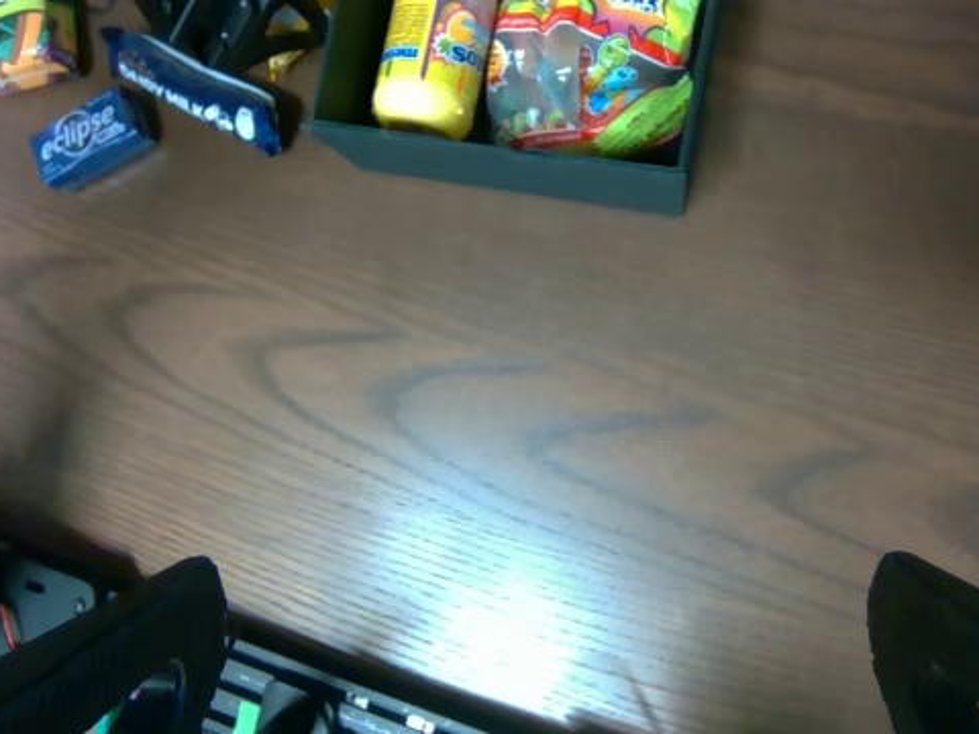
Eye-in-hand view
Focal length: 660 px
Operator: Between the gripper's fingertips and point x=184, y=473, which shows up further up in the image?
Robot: point x=184, y=473
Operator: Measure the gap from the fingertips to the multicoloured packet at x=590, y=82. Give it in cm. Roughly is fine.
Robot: 33 cm
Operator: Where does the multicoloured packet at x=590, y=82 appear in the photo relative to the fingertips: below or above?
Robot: above
